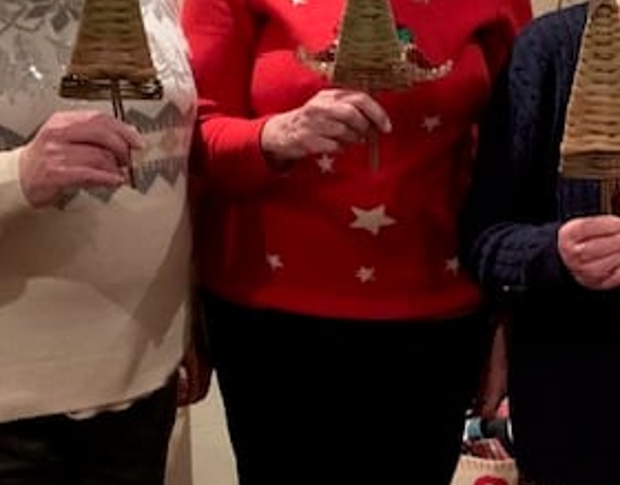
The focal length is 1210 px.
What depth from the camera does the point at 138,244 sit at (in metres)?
1.44

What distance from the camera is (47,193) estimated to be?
1.26 metres

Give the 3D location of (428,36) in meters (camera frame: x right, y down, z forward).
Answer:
(0.14, -0.25, 1.45)

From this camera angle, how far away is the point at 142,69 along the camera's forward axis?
49.4 inches

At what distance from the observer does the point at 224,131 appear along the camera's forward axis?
1437mm

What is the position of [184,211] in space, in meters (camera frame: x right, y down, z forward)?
(-0.15, -0.04, 1.51)

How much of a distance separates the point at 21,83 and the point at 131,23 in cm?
16

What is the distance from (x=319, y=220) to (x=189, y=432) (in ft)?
4.27

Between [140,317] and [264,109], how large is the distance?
292 millimetres

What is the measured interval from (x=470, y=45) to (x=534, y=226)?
253 millimetres

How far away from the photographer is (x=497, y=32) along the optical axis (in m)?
1.53

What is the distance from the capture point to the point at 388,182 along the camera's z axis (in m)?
1.47

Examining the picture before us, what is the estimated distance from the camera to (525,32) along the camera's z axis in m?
1.45

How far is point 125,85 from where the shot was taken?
130 cm

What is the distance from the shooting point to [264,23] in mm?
1489

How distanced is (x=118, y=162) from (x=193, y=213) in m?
0.33

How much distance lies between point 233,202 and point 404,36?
0.31m

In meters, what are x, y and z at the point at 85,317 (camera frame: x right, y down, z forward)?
(-0.26, 0.09, 1.42)
